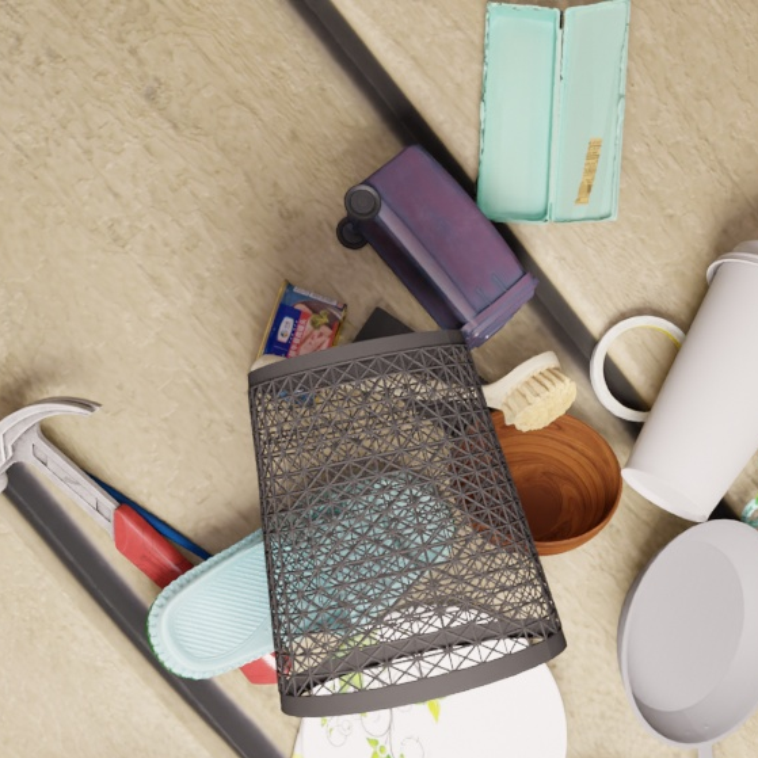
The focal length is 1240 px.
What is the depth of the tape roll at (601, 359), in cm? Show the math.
Opposite edges: (657, 315), (611, 414)
True size across the line of sight ≈ 9.7 cm
Size in the image = √((657 − 611)² + (414 − 315)²) = 109 px
Depth = focal length × true size / size in the image = 1240 × 9.7 / 109 = 110.3 cm
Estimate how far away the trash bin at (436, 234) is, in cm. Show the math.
Opposite edges: (365, 178), (508, 322)
True size across the line of sight ≈ 17.0 cm
Size in the image = √((508 − 365)² + (322 − 178)²) = 203 px
Depth = focal length × true size / size in the image = 1240 × 17.0 / 203 = 103.8 cm
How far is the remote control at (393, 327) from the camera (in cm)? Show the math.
Opposite edges: (362, 324), (448, 412)
True size across the line of sight ≈ 10.8 cm
Size in the image = √((448 − 362)² + (412 − 324)²) = 123 px
Depth = focal length × true size / size in the image = 1240 × 10.8 / 123 = 108.9 cm
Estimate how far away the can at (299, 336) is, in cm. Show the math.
Opposite edges: (323, 296), (283, 398)
True size across the line of sight ≈ 9.3 cm
Size in the image = √((323 − 283)² + (398 − 296)²) = 110 px
Depth = focal length × true size / size in the image = 1240 × 9.3 / 110 = 104.8 cm
